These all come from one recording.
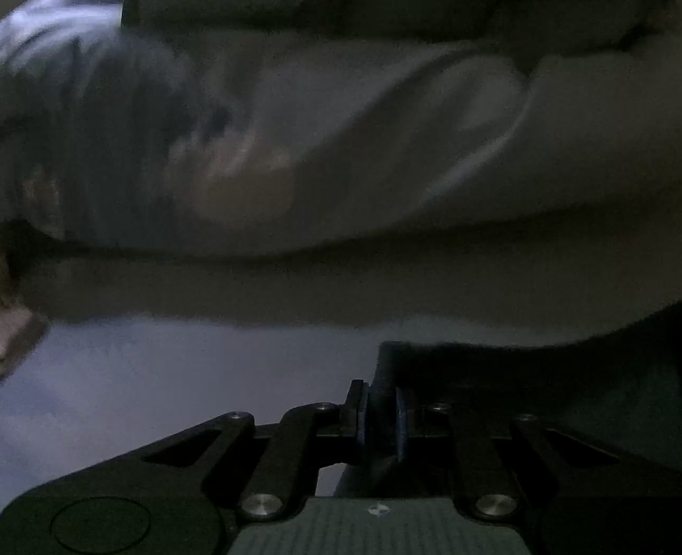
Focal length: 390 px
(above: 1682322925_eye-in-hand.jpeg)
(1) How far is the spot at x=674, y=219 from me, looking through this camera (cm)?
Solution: 28.5 centimeters.
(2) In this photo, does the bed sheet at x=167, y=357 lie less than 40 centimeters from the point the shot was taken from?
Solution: Yes.
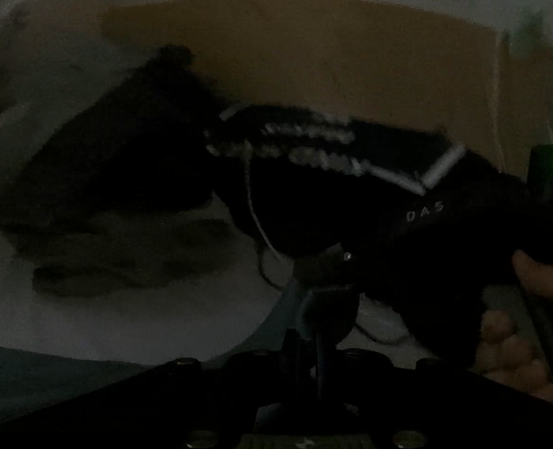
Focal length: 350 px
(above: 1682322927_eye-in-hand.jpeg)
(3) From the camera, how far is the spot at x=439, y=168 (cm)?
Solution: 39.2 centimeters.
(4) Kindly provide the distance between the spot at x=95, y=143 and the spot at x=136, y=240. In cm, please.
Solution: 10.3 centimeters.
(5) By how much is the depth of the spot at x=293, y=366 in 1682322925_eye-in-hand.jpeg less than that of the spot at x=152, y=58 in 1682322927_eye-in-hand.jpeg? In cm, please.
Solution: 15.2 centimeters.
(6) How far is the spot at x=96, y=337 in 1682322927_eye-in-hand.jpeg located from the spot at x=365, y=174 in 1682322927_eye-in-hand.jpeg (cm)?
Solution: 33.1 centimeters.
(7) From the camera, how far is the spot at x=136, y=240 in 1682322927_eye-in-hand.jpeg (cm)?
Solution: 33.2 centimeters.
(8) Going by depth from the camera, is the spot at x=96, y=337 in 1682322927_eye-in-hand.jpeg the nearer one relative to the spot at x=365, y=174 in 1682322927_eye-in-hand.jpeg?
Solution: Yes.
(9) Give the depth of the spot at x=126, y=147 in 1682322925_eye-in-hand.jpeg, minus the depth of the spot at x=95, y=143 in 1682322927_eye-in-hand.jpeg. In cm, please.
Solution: -6.5 centimeters.
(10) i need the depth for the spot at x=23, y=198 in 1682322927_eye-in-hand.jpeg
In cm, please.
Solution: 26.5 centimeters.
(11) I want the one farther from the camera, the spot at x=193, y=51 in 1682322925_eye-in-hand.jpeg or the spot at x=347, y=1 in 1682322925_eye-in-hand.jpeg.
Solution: The spot at x=347, y=1 in 1682322925_eye-in-hand.jpeg.
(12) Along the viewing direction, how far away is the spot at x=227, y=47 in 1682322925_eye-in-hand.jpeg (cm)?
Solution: 23.3 centimeters.
